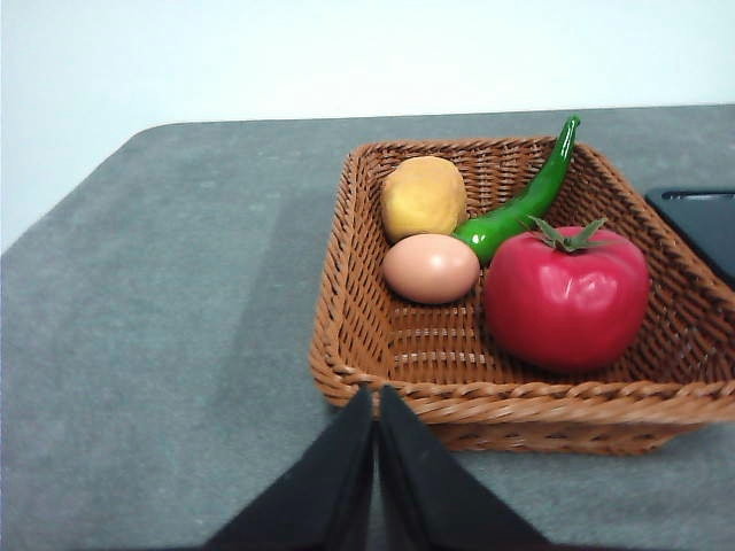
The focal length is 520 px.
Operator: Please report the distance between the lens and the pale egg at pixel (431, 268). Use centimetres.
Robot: approximately 30.7 cm
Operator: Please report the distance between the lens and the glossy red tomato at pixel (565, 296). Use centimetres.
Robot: approximately 23.7 cm
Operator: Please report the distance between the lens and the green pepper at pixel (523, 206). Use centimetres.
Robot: approximately 37.7 cm
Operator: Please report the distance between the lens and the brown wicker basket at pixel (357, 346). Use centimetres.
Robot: approximately 25.6 cm
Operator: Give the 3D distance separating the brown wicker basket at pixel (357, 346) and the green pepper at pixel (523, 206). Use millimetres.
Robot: approximately 188 mm
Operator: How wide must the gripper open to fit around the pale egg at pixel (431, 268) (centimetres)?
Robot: approximately 5.9 cm
